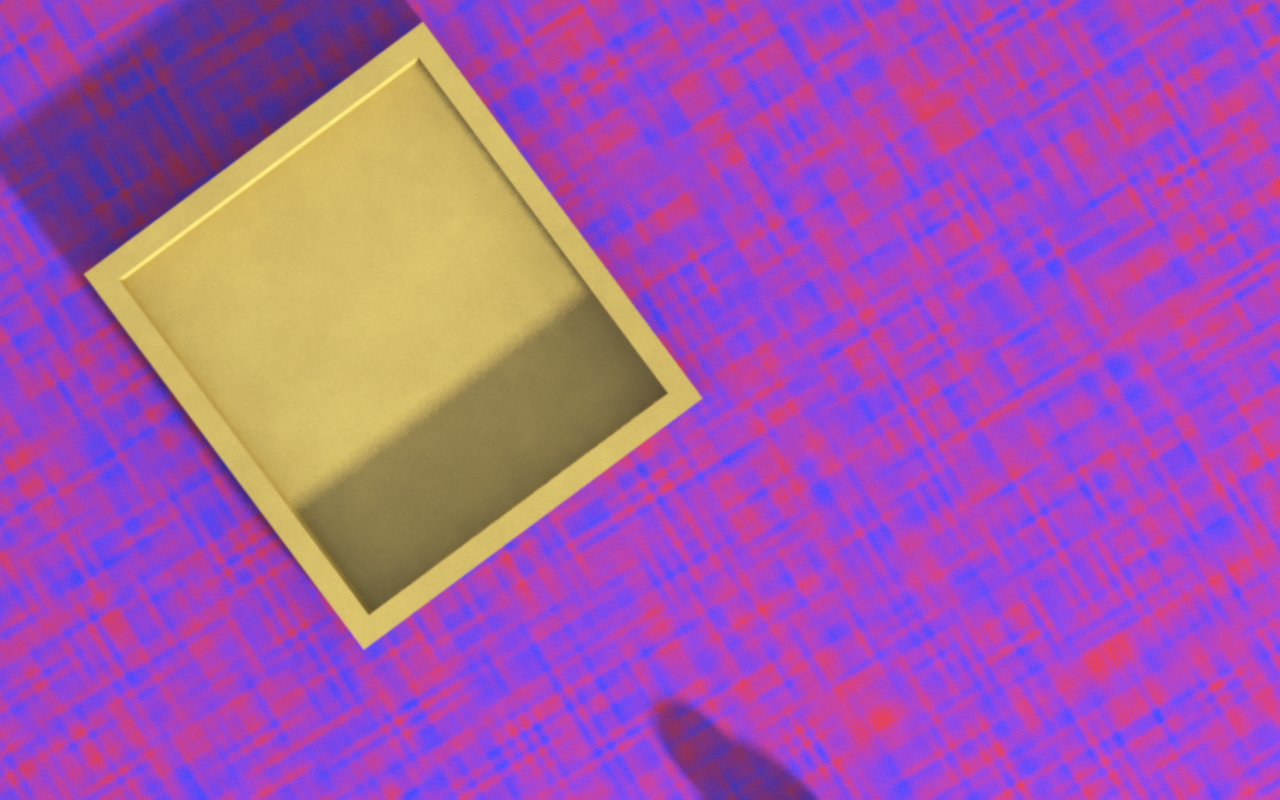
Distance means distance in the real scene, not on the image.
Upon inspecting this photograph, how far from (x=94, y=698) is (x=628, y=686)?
0.428ft

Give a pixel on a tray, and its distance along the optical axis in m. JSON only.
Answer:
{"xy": [393, 335], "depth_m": 1.230}

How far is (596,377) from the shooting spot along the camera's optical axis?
1.231 metres

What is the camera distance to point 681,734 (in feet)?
4.055

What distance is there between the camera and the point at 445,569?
1218 millimetres

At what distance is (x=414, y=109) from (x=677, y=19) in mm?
68

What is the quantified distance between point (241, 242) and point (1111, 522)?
22.3 centimetres

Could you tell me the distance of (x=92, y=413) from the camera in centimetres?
123.4

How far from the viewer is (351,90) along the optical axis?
1.215 metres

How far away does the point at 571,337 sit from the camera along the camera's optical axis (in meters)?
1.231

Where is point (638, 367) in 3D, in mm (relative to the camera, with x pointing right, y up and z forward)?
(0, 8, 1231)

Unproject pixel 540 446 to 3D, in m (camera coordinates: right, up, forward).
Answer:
(-0.024, -0.011, 1.231)

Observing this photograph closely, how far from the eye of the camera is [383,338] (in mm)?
1230

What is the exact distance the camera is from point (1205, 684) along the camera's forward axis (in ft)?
4.054

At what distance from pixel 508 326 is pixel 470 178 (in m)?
0.037
